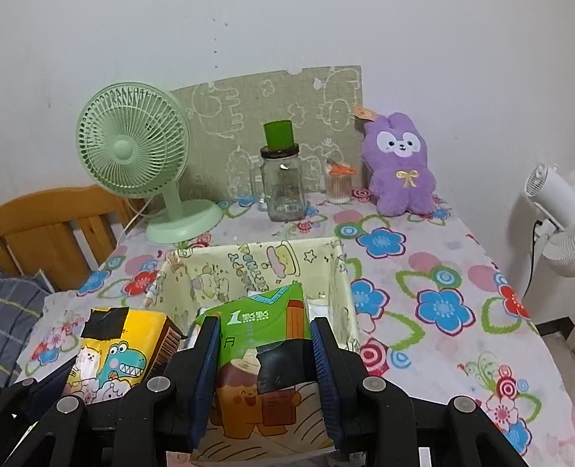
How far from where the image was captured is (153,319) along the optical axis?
0.386ft

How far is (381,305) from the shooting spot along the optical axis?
0.363 metres

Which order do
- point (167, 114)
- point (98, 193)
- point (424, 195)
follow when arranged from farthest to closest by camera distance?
point (98, 193) → point (424, 195) → point (167, 114)

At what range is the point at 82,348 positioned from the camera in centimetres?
11.3

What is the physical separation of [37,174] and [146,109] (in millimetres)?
595

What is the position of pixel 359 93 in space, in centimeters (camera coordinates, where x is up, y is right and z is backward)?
(29.9, 15.7, -59.1)

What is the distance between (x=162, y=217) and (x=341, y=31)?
1.824 ft

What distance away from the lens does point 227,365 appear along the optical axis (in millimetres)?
98

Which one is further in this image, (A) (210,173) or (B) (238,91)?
(A) (210,173)

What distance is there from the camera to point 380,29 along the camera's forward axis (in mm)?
515

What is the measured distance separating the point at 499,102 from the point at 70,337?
984 mm

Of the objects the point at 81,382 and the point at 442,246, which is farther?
the point at 442,246

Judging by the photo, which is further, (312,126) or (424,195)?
(312,126)

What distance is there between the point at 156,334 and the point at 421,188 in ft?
1.755

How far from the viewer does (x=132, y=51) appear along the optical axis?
0.541 meters

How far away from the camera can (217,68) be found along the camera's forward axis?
0.573 meters

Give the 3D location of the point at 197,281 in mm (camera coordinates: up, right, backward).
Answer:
(-58, -107, -353)

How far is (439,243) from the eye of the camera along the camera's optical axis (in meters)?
0.462

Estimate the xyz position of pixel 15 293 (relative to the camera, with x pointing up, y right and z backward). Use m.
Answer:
(-0.183, -0.884, -0.687)

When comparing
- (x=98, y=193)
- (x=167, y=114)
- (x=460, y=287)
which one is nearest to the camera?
(x=460, y=287)

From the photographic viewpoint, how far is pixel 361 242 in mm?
491

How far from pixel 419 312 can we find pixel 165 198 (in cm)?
51.3

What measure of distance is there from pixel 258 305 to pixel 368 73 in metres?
0.609
